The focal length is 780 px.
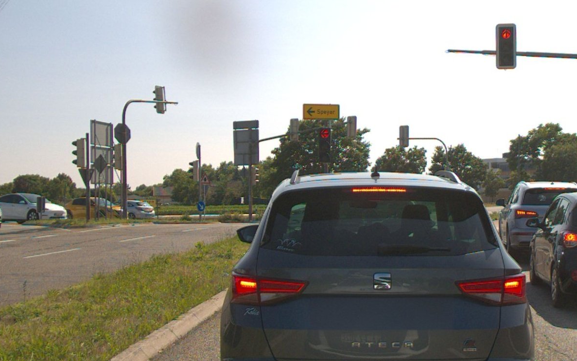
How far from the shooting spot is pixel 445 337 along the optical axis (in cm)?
389

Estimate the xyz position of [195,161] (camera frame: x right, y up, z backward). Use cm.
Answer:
(-533, 104, -4601)

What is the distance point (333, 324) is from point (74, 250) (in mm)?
17339

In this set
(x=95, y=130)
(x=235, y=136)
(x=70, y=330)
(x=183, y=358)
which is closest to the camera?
(x=183, y=358)

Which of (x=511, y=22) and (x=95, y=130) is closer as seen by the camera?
(x=511, y=22)

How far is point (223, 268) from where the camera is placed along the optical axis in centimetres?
1324

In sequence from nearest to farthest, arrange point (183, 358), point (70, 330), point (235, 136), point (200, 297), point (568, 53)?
point (183, 358), point (70, 330), point (200, 297), point (568, 53), point (235, 136)

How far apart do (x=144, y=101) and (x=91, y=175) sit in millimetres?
6566

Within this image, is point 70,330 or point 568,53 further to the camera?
point 568,53

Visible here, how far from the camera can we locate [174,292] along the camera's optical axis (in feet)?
33.9

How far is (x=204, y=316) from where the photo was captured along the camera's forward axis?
30.2ft

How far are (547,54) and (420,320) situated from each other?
22.4 m

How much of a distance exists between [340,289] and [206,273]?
853 centimetres

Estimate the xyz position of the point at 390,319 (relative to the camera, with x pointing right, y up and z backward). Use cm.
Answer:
(52, -68, -400)

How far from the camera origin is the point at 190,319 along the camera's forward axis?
8.76 m

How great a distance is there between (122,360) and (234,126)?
154 feet

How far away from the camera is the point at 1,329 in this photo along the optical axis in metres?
7.50

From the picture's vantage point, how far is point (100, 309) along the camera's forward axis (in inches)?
356

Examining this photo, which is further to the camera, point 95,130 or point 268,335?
point 95,130

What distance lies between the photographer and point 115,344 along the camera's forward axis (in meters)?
6.96

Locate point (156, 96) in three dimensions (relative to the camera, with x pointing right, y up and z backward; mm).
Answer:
(-6722, 4088, -40955)

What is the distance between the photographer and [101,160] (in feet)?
112

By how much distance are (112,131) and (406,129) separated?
841 inches
